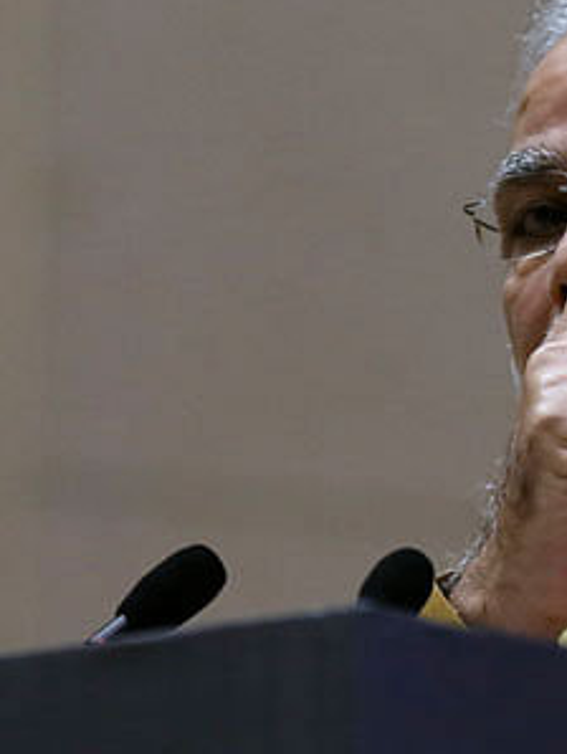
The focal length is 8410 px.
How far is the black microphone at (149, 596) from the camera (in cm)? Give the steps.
Opposite edges: (87, 644), (210, 547)
Actual size parallel to the image plane ≈ 5.3 cm
Size in the image = sqrt((210 - 87)^2 + (644 - 547)^2) = 157 px
Distance from the camera = focal length * actual size / size in the image = 8410 * 5.3 / 157 = 283.9 cm
